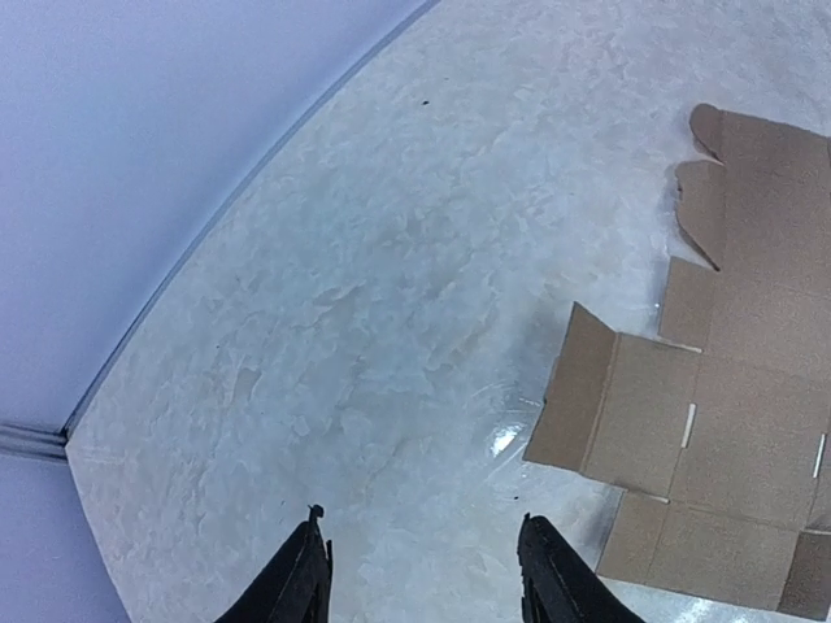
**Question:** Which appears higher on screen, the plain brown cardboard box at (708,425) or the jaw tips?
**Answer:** In the picture, the plain brown cardboard box at (708,425) appears higher than the jaw tips.

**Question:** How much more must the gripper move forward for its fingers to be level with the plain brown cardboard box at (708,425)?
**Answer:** 0.133 meters forward.

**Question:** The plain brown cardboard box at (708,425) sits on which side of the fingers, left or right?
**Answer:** My answer: right.

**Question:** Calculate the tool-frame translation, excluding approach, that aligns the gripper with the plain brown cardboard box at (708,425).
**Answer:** It's 0.192 meters right and 0.092 meters down in the gripper's frame.

